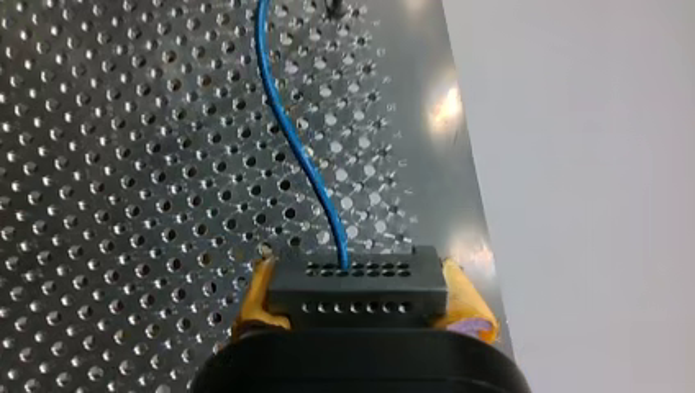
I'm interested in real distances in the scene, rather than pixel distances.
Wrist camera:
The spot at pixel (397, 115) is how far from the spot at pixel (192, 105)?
roughly 139 millimeters
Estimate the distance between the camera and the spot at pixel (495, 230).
The spot at pixel (495, 230) sits about 345 millimeters away.
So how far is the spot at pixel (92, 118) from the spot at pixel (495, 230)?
Around 283 millimeters.
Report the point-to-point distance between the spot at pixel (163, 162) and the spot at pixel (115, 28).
That's roughly 97 millimeters.
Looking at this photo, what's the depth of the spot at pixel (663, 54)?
361 millimeters.
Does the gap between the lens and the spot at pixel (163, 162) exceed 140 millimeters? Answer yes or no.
yes
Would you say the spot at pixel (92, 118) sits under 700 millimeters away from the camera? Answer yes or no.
yes
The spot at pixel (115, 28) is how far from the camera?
334 millimeters or so.
